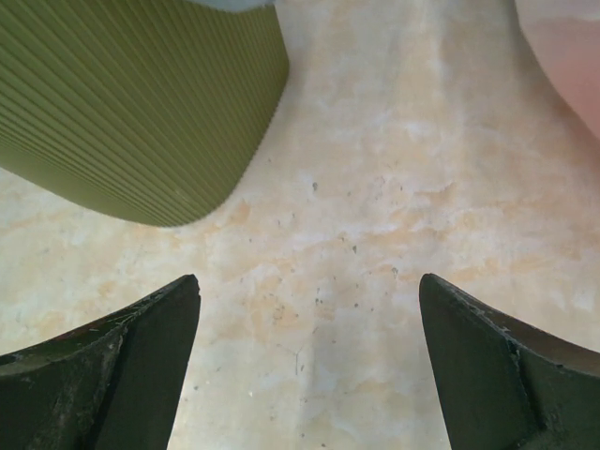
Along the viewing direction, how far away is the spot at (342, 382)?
~23.3 cm

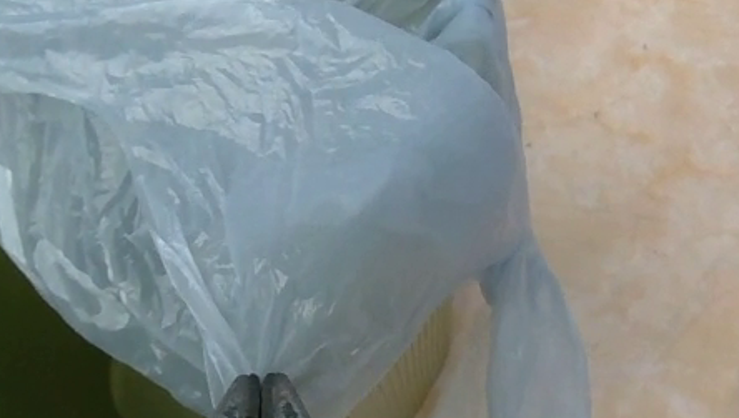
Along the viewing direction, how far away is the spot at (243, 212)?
~15.8 cm

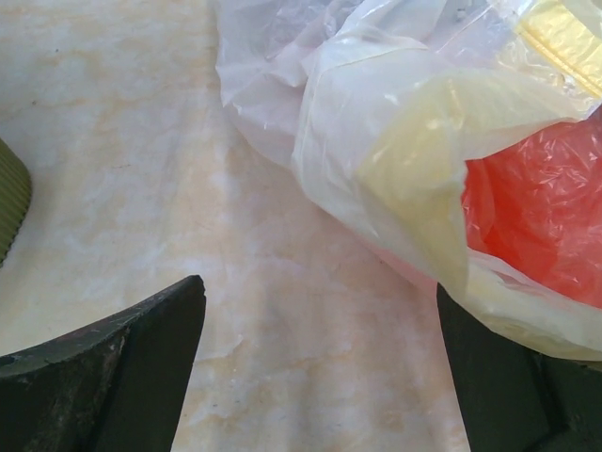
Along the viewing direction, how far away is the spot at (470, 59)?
~8.9 cm

